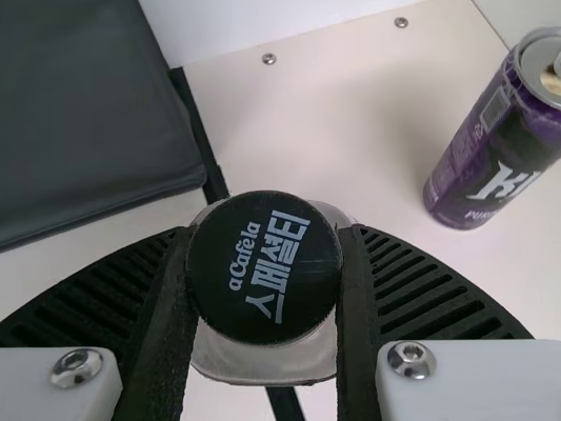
Distance of the purple can at (508, 142) from the lens (cm)? No need to be exact.
~22 cm

Is the distance from the camera to the point at (387, 66) smaller than the distance from the camera to the point at (21, 223)? (Y/N)
N

How far does the point at (147, 352) lie from the point of view of this shot (cm)? No need to be exact.
~7 cm

What is the depth value of the point at (204, 281) (cm)? No need to be exact.
~10 cm

Check whether the distance from the camera to the point at (149, 111) is below 30 cm. (Y/N)
Y

Find which of the point at (56, 184) and the point at (244, 261) lies farther from the camera.
The point at (56, 184)

dist the purple can at (508, 142) to the point at (204, 281) (cm)? No need to be exact.
~19 cm

